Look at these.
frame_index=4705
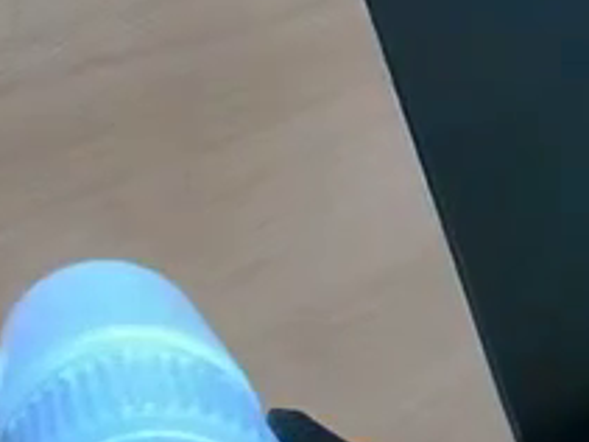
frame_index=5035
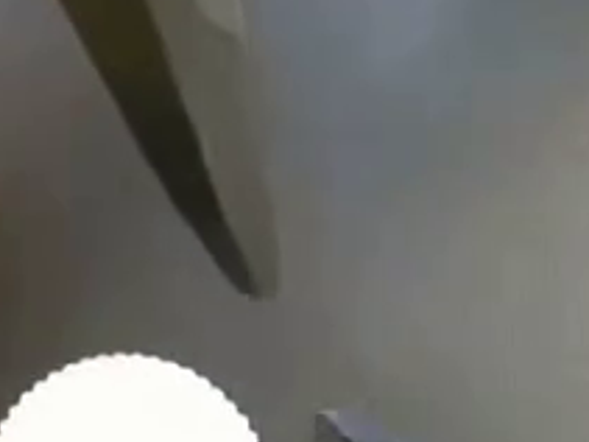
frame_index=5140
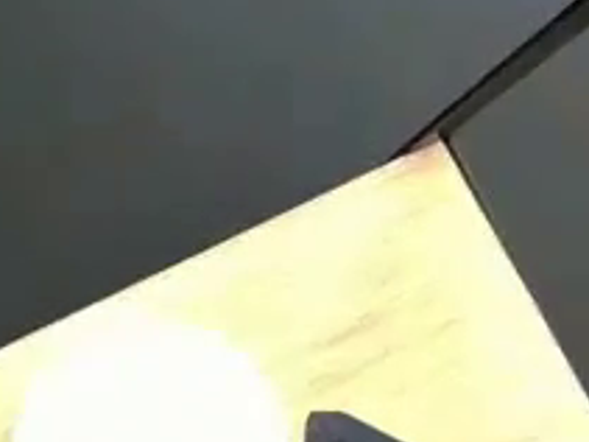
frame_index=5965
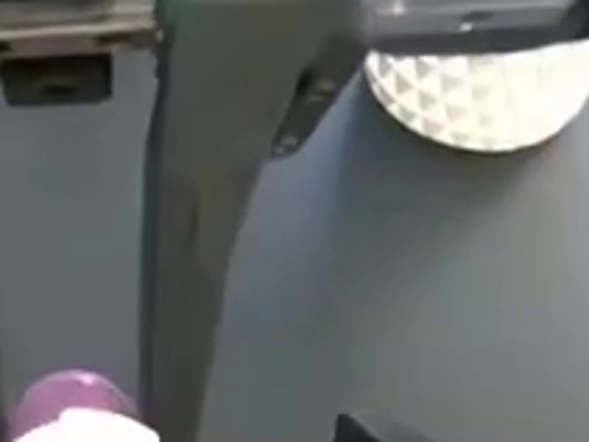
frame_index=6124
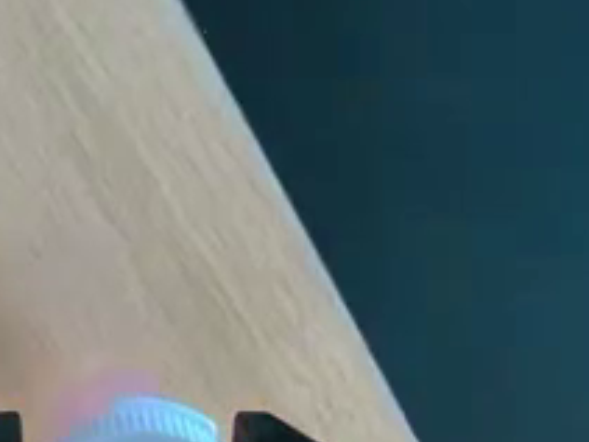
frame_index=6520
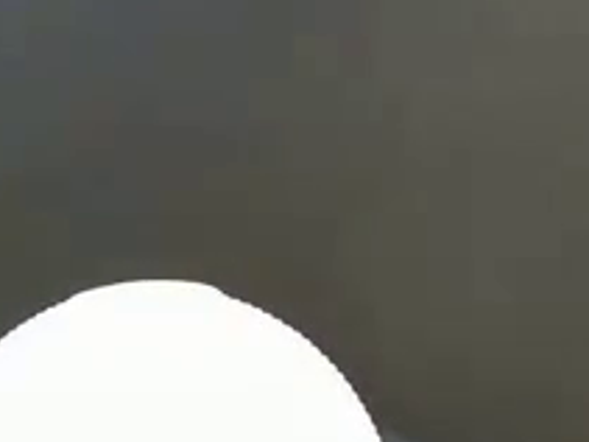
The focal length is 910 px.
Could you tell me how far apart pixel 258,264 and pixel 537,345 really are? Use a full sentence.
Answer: A string stretched from pixel 258,264 to pixel 537,345 would measure 5.9 centimetres.
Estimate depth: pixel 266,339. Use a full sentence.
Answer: In camera coordinates, pixel 266,339 has a depth of 9.2 centimetres.
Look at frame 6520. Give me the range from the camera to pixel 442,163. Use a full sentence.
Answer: The range from the camera to pixel 442,163 is 21.5 centimetres.
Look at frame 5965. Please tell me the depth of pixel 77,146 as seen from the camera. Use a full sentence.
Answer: Pixel 77,146 has a depth from the camera of 52.9 centimetres.
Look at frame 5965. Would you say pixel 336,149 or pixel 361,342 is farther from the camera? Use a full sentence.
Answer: As for pixel 336,149 and pixel 361,342, the farther away is pixel 336,149.
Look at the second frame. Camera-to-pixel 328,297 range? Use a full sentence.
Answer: As far as I can tell, pixel 328,297 is 17.5 centimetres from the camera.
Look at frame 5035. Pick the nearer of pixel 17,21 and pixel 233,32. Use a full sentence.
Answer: For pixel 17,21 versus pixel 233,32, closer to the camera is pixel 233,32.
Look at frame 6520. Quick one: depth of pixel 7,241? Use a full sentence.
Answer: The depth at pixel 7,241 is 20.7 centimetres.
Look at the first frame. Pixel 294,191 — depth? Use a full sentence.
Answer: The z-distance from the camera to pixel 294,191 is 15.7 centimetres.
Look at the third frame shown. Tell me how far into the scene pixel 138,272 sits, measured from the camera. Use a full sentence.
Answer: Pixel 138,272 lies at roughly 20.8 centimetres from the camera.
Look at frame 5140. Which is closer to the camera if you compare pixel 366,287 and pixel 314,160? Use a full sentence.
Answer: Comparing pixel 366,287 with pixel 314,160, the nearer to the camera is pixel 366,287.
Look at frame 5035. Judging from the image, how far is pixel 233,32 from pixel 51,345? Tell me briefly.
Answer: Straight-line distance, pixel 233,32 to pixel 51,345: 7.4 centimetres.
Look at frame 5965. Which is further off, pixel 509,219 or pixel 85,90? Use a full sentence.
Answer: Comparing how far pixel 509,219 and pixel 85,90 are from the camera, the farther is pixel 509,219.
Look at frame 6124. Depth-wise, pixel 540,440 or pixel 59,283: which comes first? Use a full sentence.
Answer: Of pixel 540,440 and pixel 59,283, the lower depth value goes to pixel 59,283.
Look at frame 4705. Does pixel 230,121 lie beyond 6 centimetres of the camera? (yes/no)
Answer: yes
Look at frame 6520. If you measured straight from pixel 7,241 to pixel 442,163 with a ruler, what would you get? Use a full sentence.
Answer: Pixel 7,241 and pixel 442,163 sit about 9.9 centimetres from each other.
